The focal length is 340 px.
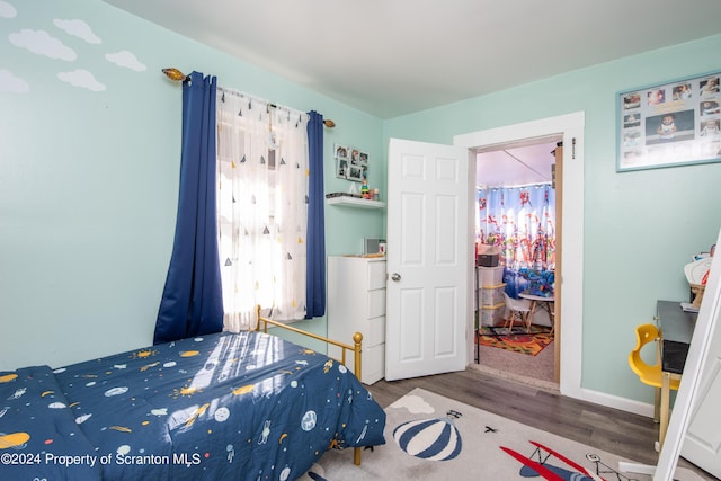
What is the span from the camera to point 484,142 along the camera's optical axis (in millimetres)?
3111

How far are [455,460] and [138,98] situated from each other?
284 centimetres

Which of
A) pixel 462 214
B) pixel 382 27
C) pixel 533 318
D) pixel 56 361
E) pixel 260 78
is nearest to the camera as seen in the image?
pixel 56 361

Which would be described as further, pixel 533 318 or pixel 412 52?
pixel 533 318

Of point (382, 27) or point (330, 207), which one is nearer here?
point (382, 27)

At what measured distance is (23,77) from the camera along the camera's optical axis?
168 cm

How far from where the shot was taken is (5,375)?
154 cm

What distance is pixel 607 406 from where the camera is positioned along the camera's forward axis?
2.54m

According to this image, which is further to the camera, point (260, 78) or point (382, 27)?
point (260, 78)

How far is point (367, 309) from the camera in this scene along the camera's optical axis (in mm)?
2898

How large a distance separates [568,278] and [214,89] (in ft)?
9.84

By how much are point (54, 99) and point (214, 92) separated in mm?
836

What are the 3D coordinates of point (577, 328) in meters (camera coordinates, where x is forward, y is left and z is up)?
(2.67, -1.72, -0.70)

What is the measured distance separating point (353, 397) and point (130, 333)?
140cm

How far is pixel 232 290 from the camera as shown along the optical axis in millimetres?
2416

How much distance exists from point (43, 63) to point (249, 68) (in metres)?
1.24

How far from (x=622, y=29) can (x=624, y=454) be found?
2596 millimetres

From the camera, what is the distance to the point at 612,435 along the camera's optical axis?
2.16 meters

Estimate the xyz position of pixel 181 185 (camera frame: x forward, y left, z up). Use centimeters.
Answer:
(214, 114, 35)

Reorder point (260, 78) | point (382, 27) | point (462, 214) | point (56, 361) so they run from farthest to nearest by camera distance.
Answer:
1. point (462, 214)
2. point (260, 78)
3. point (382, 27)
4. point (56, 361)

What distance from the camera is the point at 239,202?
2.45 metres

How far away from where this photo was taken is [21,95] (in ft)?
5.51

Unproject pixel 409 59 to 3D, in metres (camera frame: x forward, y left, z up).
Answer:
(2.52, -0.37, 1.36)
